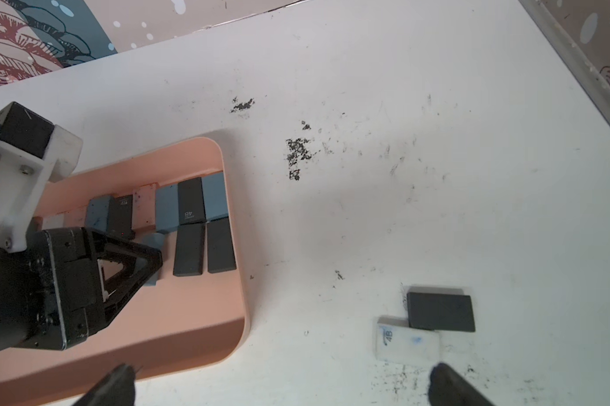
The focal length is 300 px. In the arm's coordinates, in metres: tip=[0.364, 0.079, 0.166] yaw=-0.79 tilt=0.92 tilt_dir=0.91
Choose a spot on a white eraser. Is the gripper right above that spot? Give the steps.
White eraser: at (404, 345)
Where the gripper would land: (318, 371)
Error right in the picture ≈ 0.066 m
Error up in the picture ≈ 0.017 m
Picture right, in the arm's axes = (cos(yaw), sin(yaw)) = (cos(-0.79), sin(-0.79)) = (0.704, -0.710)
Picture up, in the arm's axes = (-sin(yaw), cos(yaw)) = (0.710, 0.704)
Move = error right × picture right + error up × picture up = 0.066 × (0.704, -0.710) + 0.017 × (0.710, 0.704) = (0.059, -0.035) m
New position = tip + move = (0.364, 0.079) + (0.059, -0.035) = (0.423, 0.044) m
Length of the move = √(0.059² + (-0.035)²) = 0.069 m
Lined up (within 0.02 m)? 0.069 ≥ 0.02, so no
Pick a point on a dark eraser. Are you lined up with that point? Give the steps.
Dark eraser: at (440, 312)
Where the gripper would land: (318, 371)
Error right in the picture ≈ 0.095 m
Error up in the picture ≈ 0.038 m
Picture right, in the arm's axes = (cos(yaw), sin(yaw)) = (cos(-0.79), sin(-0.79)) = (0.704, -0.710)
Picture up, in the arm's axes = (-sin(yaw), cos(yaw)) = (0.710, 0.704)
Move = error right × picture right + error up × picture up = 0.095 × (0.704, -0.710) + 0.038 × (0.710, 0.704) = (0.094, -0.041) m
New position = tip + move = (0.364, 0.079) + (0.094, -0.041) = (0.458, 0.038) m
Length of the move = √(0.094² + (-0.041)²) = 0.103 m
Lined up (within 0.02 m)? 0.103 ≥ 0.02, so no
